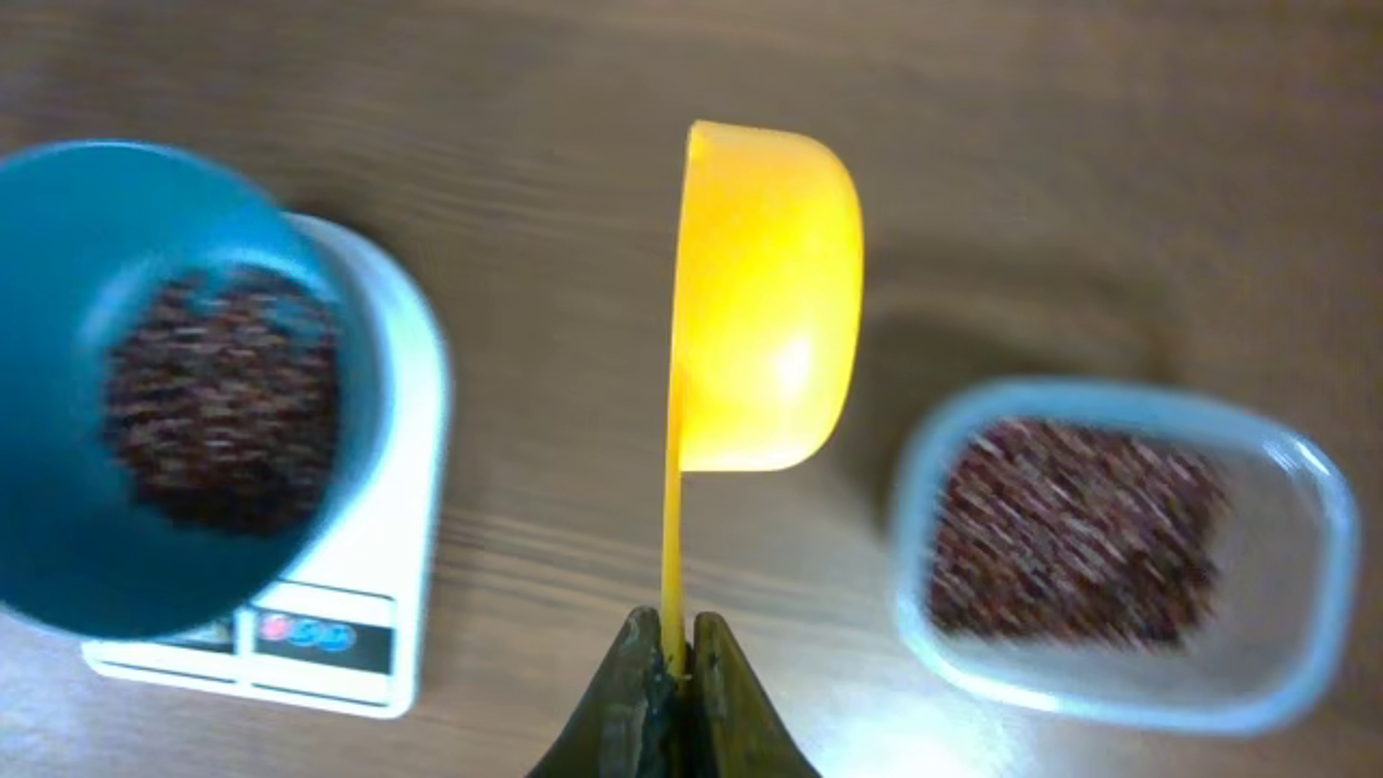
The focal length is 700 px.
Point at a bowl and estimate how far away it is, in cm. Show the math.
Position in the image: (1232, 688)
Edge pixels: (1096, 718), (1147, 387)
Span in pixels = sqrt((1147 - 1096)^2 + (718 - 387)^2) = 335 px
Physical span: about 12.3 cm
Distance = focal length * physical span / span in pixels = 700 * 12.3 / 335 = 25.7 cm
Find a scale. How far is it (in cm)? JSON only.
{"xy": [314, 647], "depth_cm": 32.0}
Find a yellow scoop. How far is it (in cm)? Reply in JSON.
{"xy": [770, 245], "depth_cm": 11.0}
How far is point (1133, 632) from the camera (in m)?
0.294
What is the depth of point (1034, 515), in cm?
28.2
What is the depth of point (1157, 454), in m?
0.285
